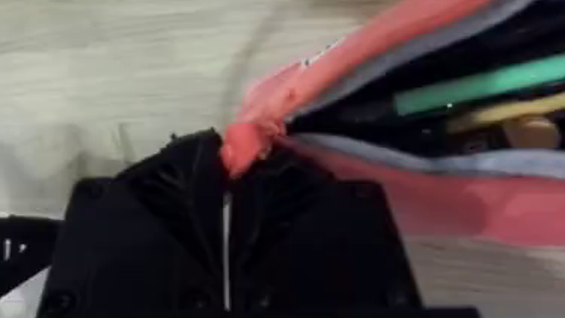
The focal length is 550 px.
[request] How far are the light green pen located at (541,70) and pixel (118,279) from each other?
[reply] About 19.8 cm
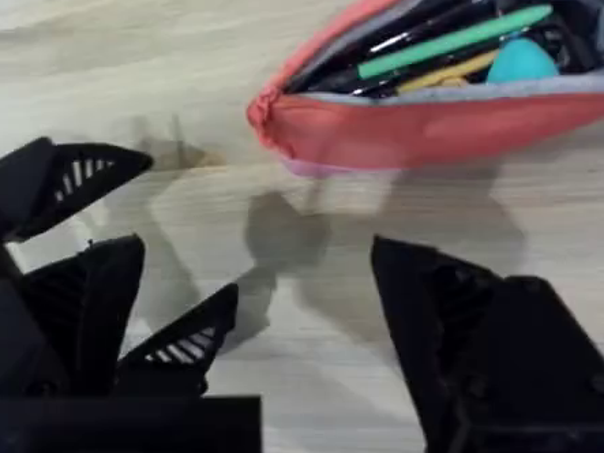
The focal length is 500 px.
[request] How far are pixel (387,131) and the light green pen located at (453,44) from each other?
[reply] About 7.5 cm
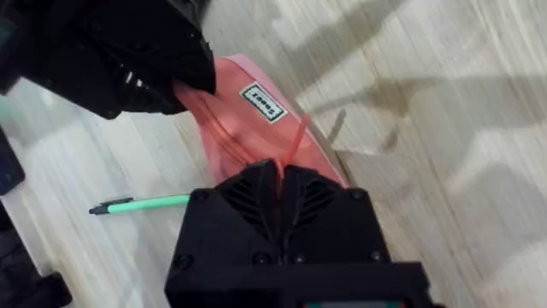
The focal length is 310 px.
[request] How far are the green pen located at (141,204) and the red zipper pull strip located at (295,140) from each other?
[reply] About 21.8 cm
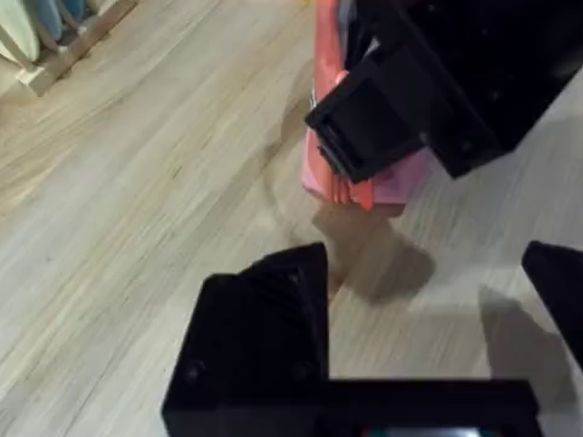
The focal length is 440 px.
[request] How far are pixel (372,310) and the wooden rack located at (44,43) from each other?
[reply] About 32.6 cm
